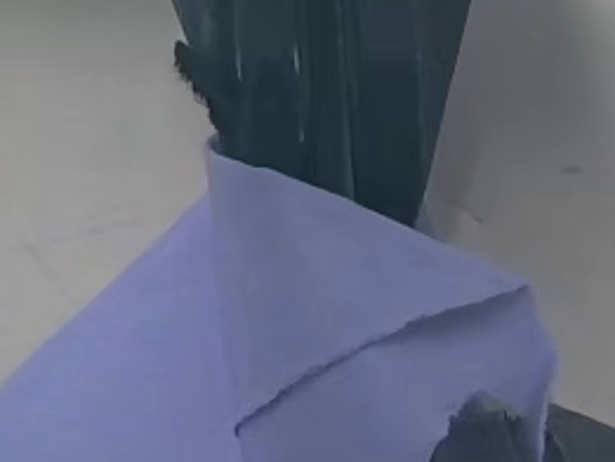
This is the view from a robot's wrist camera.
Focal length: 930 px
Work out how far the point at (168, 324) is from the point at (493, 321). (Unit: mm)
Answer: 37 millimetres
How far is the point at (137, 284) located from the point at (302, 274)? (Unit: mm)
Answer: 28 millimetres
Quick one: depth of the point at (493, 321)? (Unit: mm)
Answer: 103 millimetres
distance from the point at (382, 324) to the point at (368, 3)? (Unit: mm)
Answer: 36 millimetres
